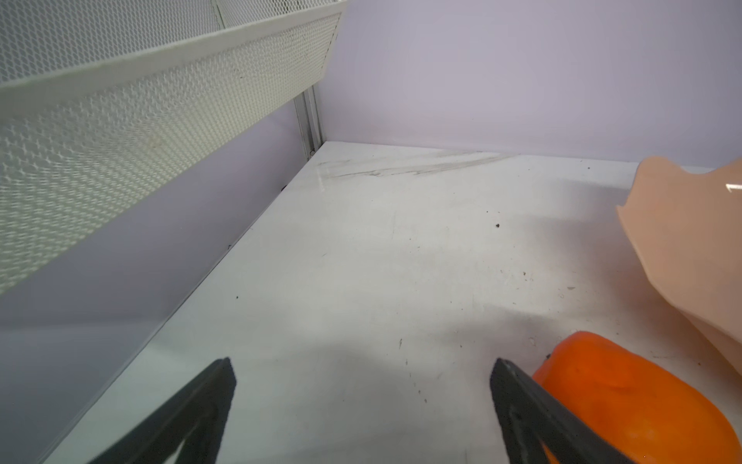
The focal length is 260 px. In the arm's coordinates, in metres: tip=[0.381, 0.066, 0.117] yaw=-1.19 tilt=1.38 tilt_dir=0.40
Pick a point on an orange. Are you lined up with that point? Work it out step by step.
Orange: pixel (647, 413)
Where the gripper would land if lowered vertically: (375, 460)
Gap right in the image ≈ 0.110 m
Gap up in the image ≈ -0.005 m, ignoring height (the point only appears above the landing spot because of the viewpoint)
Image right, in the arm's axes = (cos(yaw), sin(yaw)) = (cos(-1.19), sin(-1.19)) = (0.372, -0.928)
Image up, in the arm's axes = (-sin(yaw), cos(yaw)) = (0.928, 0.372)
Move = gap right × image right + gap up × image up = 0.110 × (0.372, -0.928) + (-0.005) × (0.928, 0.372) = (0.036, -0.104) m
Goal = tip + move = (0.381, 0.066) + (0.036, -0.104) = (0.417, -0.038) m
Length of the move = √(0.036² + (-0.104)²) = 0.110 m
Lined up (within 0.02 m)? 0.110 ≥ 0.02, so no
